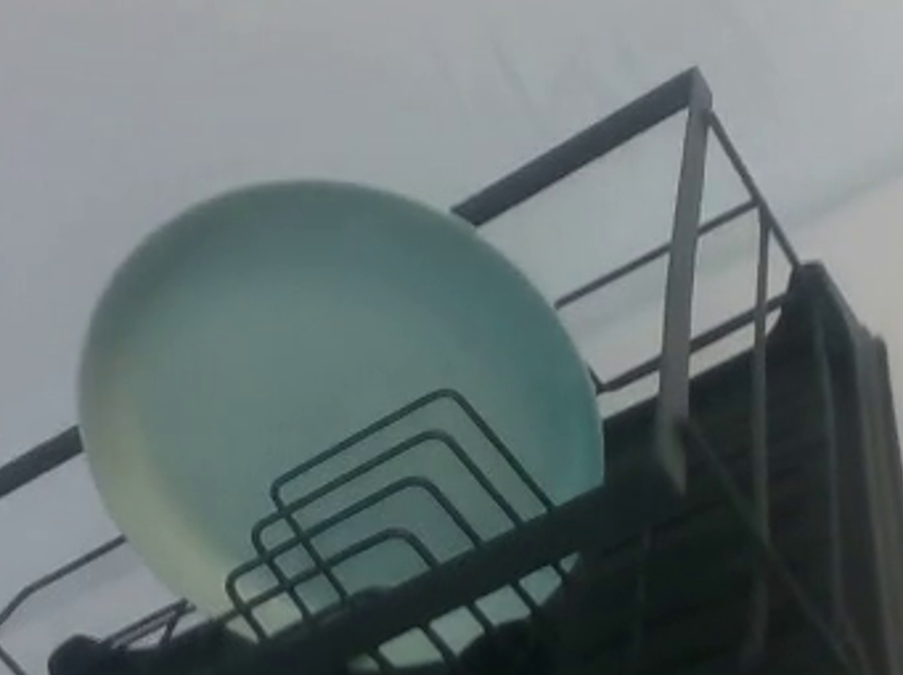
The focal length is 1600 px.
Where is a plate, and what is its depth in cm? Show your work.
Location: (287, 316)
Opposite edges: (101, 493), (525, 281)
Span in the image = sqrt((525 - 101)**2 + (493 - 281)**2) = 474 px
Real span ~ 17.2 cm
Depth = focal length * real span / span in the image = 1600 * 17.2 / 474 = 58.1 cm
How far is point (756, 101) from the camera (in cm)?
71.1
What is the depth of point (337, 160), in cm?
71.2
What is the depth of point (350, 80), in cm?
69.1
